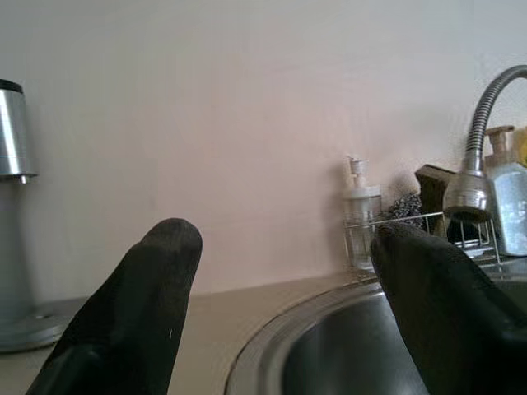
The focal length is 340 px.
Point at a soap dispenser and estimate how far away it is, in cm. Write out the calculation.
Location: (506, 173)
Endpoints: (506, 126), (506, 254)
Apparent span = 254 − 126 = 128 px
Physical span ≈ 17.9 cm
Distance from the camera = focal length × physical span / apparent span = 340 × 17.9 / 128 = 47.5 cm
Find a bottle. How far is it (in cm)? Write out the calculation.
Location: (361, 199)
Endpoints: (361, 160), (361, 268)
Apparent span = 268 − 160 = 108 px
Physical span ≈ 15.6 cm
Distance from the camera = focal length × physical span / apparent span = 340 × 15.6 / 108 = 49.1 cm
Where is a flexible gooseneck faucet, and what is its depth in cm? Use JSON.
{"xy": [467, 193], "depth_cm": 28.1}
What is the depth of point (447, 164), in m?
0.522
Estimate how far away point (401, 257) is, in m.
0.088
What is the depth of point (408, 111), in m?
0.530
